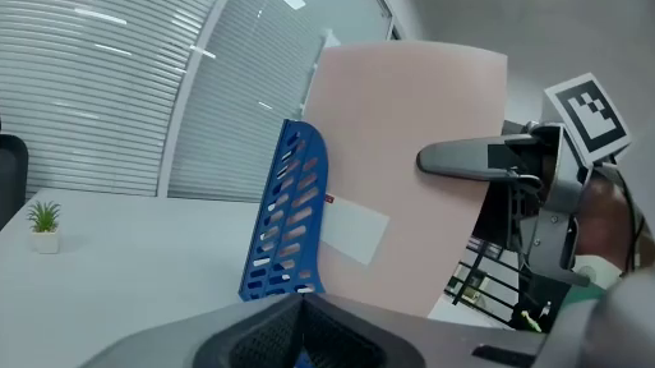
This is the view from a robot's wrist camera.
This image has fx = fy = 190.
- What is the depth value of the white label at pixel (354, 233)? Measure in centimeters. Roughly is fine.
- Approximately 20cm.
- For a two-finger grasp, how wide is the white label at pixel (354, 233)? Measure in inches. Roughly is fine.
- Looks like 3in.
